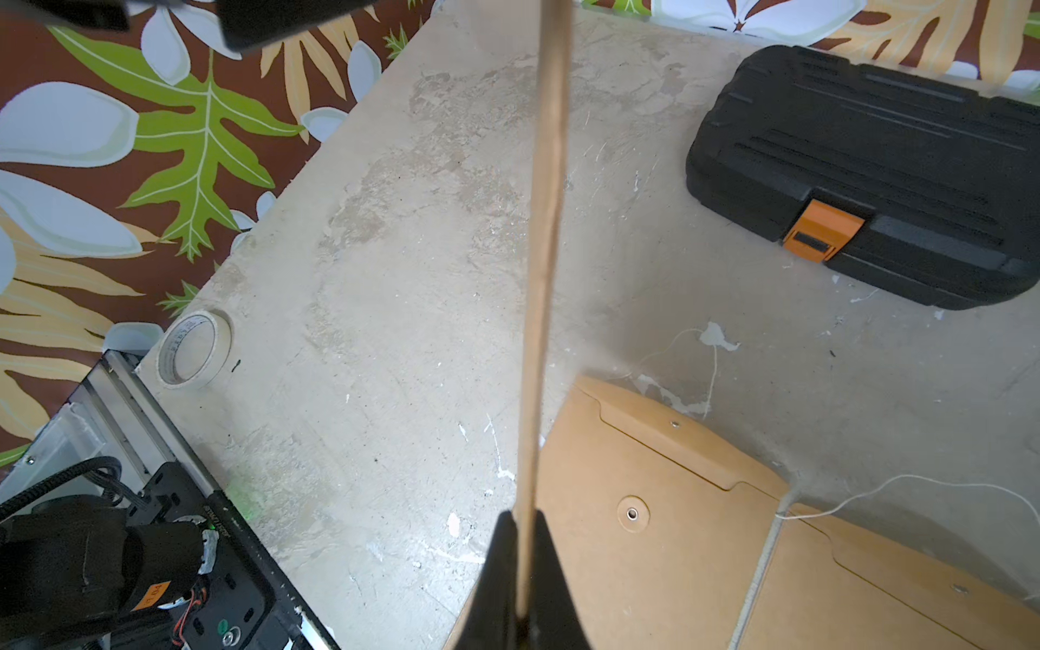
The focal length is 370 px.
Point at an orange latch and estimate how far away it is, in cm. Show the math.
Pixel: (825, 230)
Opposite edges: (803, 258), (839, 209)
Size in pixels = sqrt((839 - 803)**2 + (258 - 209)**2) = 61 px
Actual size ~ 4.8 cm
Distance from the camera = focal length * actual size / size in pixels = 370 * 4.8 / 61 = 29.1 cm
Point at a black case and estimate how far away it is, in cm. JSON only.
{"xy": [877, 169], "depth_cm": 27.4}
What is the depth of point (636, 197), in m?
0.388
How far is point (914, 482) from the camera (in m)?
0.261
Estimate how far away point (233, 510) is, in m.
0.373
